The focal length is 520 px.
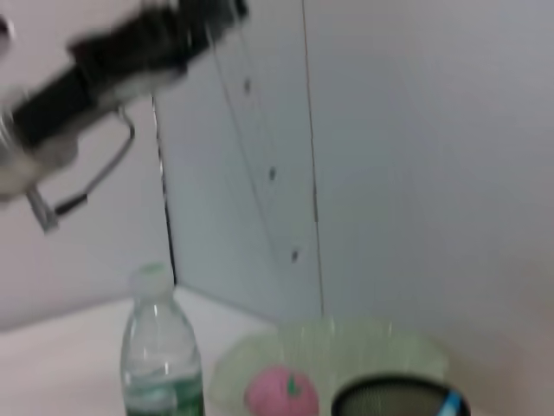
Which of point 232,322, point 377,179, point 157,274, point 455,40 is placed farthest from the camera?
point 232,322

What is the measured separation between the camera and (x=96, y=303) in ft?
2.956

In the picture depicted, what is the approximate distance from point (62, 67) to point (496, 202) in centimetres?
67.7

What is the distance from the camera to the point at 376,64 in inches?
20.57

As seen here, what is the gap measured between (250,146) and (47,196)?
1.164ft

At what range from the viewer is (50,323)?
0.820 meters

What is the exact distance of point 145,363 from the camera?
38.0 centimetres

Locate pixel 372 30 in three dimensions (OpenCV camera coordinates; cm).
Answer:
(8.8, -17.5, 51.7)

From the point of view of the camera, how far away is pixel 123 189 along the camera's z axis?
0.901m

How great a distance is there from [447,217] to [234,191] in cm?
36.0

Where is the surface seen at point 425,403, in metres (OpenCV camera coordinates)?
(0.095, 0.129, 0.352)

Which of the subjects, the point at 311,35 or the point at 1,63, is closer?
the point at 311,35

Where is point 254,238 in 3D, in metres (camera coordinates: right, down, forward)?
(-0.040, 0.042, 0.750)

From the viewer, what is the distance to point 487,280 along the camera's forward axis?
18.58 inches

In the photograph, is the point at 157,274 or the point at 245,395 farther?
the point at 245,395

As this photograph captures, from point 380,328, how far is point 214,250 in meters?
0.364

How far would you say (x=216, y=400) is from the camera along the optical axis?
0.453 meters

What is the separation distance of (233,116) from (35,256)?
39.3 centimetres

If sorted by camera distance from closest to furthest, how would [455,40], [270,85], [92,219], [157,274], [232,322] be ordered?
[157,274], [455,40], [270,85], [232,322], [92,219]

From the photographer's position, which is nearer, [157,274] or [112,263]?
[157,274]

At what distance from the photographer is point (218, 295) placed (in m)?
0.867

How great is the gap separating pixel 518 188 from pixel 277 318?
40.4 centimetres

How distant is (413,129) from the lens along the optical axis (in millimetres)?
503
